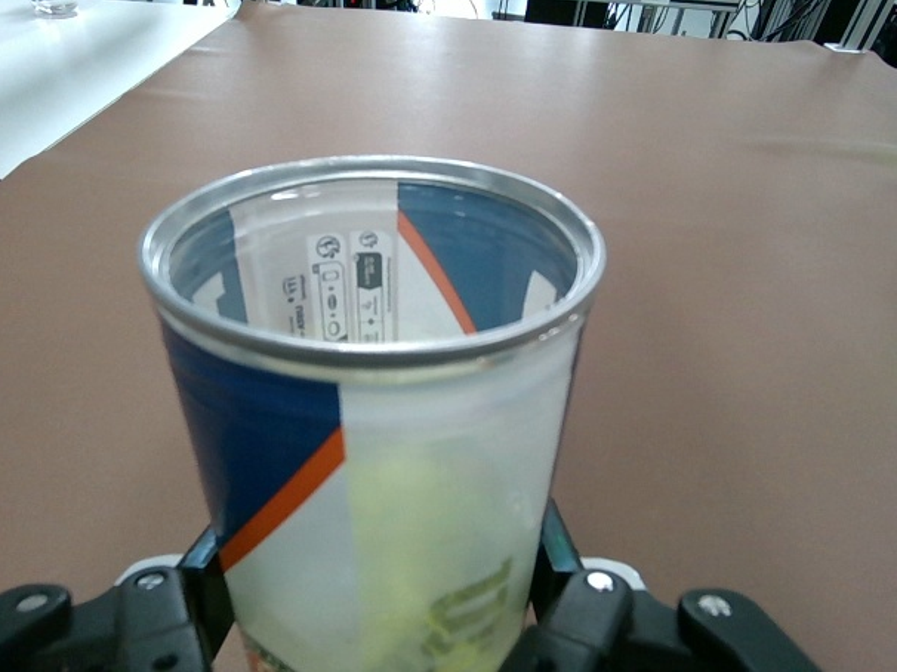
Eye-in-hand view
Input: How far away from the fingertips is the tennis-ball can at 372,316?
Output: 6.5 centimeters
